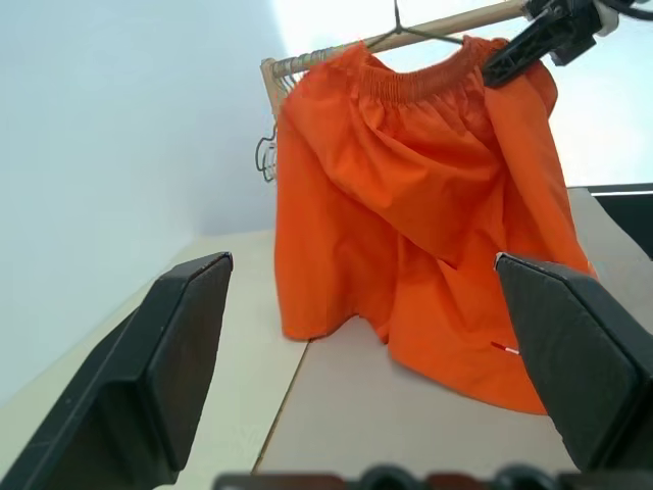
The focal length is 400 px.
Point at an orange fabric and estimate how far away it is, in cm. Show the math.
Location: (422, 173)
Edges: (429, 376), (435, 66)
Span in pixels = √((435 - 429)² + (376 - 66)²) = 310 px
True span ≈ 29.4 cm
Distance = focal length × true span / span in pixels = 400 × 29.4 / 310 = 37.9 cm
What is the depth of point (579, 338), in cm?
7.2
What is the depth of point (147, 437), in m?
0.065
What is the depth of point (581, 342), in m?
0.072
